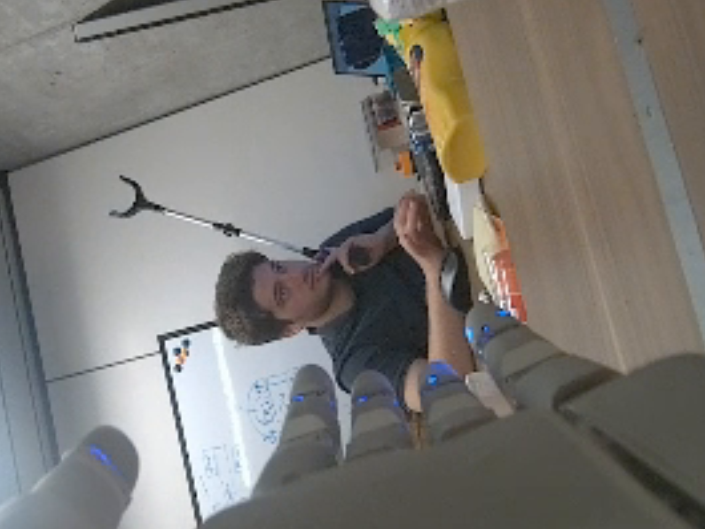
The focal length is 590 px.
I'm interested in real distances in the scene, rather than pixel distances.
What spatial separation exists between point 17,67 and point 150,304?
956mm

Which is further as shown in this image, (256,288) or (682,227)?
(256,288)

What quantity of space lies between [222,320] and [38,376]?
135.8 centimetres

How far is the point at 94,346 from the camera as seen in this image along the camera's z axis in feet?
7.495

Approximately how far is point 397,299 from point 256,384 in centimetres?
77.8

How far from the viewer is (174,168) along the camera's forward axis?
2377 millimetres

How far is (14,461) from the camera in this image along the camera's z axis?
196.2 cm

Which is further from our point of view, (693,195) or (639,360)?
(639,360)

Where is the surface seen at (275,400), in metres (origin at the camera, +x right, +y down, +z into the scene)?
(-0.270, 0.427, 1.974)

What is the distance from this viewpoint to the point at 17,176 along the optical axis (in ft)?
7.826

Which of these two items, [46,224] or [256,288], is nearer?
[256,288]

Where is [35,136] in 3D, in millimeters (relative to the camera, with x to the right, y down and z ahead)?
(-1265, -473, 2184)

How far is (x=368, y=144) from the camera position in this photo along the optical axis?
2396mm

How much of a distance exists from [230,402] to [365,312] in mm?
792

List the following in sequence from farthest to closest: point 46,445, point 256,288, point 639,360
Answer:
1. point 46,445
2. point 256,288
3. point 639,360

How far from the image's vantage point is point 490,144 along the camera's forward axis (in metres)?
0.504

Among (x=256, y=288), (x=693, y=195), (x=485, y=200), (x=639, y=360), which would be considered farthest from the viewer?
(x=256, y=288)

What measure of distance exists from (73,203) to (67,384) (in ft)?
2.340

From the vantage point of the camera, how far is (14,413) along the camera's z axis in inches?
79.92

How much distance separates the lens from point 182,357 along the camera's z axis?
6.514 feet

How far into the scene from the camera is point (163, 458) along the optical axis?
223.0 cm

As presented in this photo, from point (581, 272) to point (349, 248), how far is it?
3.498 feet

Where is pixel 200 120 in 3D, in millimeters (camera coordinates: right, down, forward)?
(-637, -544, 2398)
